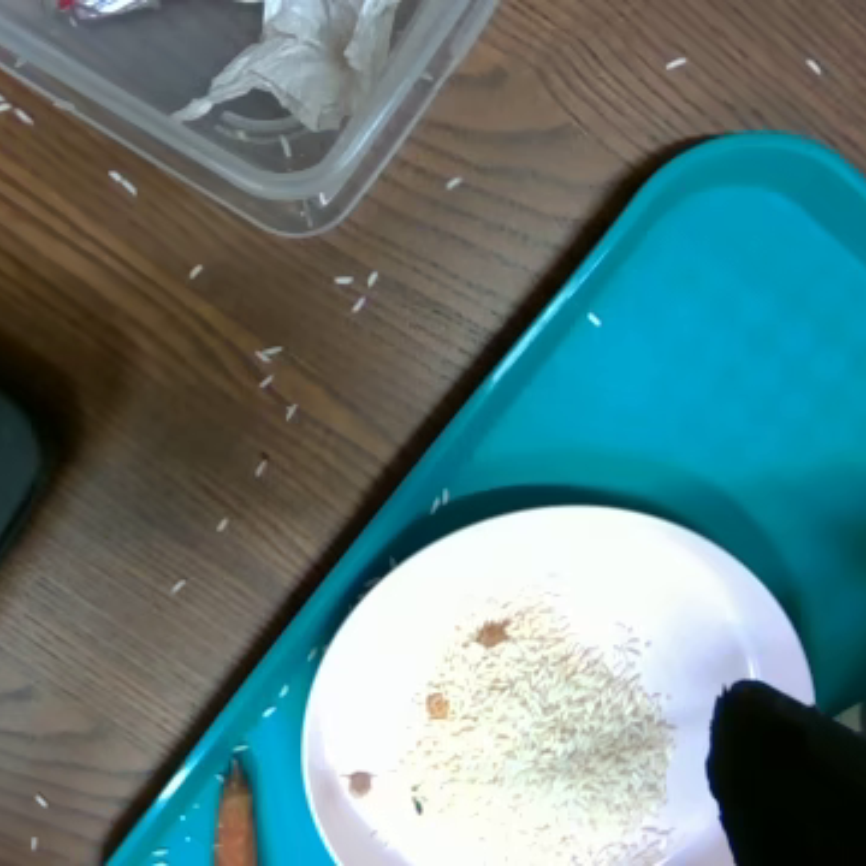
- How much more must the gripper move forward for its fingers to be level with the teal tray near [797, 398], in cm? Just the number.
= 19
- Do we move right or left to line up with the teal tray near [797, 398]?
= right
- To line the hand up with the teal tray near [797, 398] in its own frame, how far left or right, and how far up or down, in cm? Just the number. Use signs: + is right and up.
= 16, -4
